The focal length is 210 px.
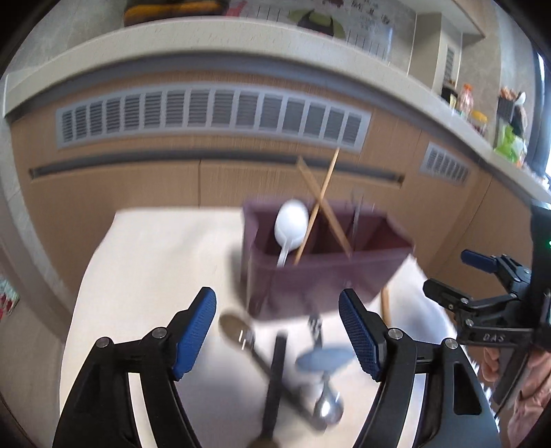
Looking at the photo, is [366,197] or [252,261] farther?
[366,197]

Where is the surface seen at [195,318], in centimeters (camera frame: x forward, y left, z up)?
(8.2, 3.5, -3.7)

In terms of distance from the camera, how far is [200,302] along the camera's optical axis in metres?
0.093

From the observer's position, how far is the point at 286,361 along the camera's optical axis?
19.0 centimetres

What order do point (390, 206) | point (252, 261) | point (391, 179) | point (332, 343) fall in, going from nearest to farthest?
point (252, 261)
point (332, 343)
point (391, 179)
point (390, 206)

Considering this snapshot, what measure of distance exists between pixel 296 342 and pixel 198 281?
0.140 metres

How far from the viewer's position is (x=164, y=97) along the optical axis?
0.237m

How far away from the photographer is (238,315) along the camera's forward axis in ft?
0.732

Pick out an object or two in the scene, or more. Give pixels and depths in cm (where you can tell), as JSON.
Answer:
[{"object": "purple utensil holder", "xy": [320, 275], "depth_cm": 17.9}, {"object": "white table", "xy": [144, 275], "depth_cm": 23.5}, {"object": "white spoon", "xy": [291, 224], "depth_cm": 21.4}, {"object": "metal spoon", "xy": [238, 328], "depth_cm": 20.9}, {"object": "fork", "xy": [315, 327], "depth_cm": 22.8}, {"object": "pale counter", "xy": [206, 37]}]

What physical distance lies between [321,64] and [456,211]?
689mm

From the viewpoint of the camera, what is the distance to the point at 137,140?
0.265 m

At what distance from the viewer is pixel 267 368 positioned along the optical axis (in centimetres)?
17.9

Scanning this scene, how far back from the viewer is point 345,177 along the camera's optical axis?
1.294 feet

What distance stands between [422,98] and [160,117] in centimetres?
46.8

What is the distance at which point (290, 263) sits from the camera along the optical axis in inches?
6.35

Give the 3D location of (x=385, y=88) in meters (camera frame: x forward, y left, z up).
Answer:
(0.264, -0.186, 0.245)

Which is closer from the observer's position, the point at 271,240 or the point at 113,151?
the point at 271,240

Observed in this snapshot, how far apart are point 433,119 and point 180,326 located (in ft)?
1.736
